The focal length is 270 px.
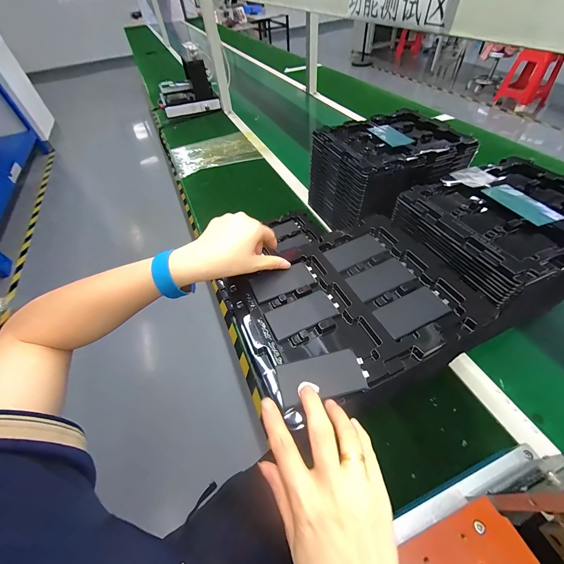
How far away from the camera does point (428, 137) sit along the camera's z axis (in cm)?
56.5

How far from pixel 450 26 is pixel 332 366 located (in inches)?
15.66

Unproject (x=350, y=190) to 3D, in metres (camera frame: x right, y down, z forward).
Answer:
(0.138, -0.184, 0.536)

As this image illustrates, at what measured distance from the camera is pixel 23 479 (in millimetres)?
192

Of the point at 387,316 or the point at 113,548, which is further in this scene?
the point at 387,316

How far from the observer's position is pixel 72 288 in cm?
30.0

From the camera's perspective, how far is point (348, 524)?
177 millimetres

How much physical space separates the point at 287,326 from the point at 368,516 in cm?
18.3

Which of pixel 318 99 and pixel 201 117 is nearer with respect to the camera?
pixel 201 117

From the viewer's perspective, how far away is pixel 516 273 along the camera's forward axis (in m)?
0.313

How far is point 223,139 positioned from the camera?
1.040 m

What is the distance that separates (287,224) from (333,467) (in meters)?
0.546

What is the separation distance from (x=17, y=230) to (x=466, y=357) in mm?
2761

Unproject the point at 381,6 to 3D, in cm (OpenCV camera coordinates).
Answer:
(13.4, -37.2, 35.9)

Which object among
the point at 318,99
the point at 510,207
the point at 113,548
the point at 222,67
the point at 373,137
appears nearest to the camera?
the point at 113,548

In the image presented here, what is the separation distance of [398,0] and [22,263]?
2.644m

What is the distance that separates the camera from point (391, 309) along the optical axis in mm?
327

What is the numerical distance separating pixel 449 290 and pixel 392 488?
0.261 metres

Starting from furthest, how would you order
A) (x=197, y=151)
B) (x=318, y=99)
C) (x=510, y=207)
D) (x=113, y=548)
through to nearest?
(x=318, y=99), (x=197, y=151), (x=510, y=207), (x=113, y=548)

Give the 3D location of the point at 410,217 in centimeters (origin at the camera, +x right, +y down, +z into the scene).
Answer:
(20.4, -10.3, 42.3)

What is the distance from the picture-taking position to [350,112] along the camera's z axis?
50.97 inches

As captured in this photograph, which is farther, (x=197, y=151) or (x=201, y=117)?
(x=201, y=117)

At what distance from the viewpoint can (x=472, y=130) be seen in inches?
36.96
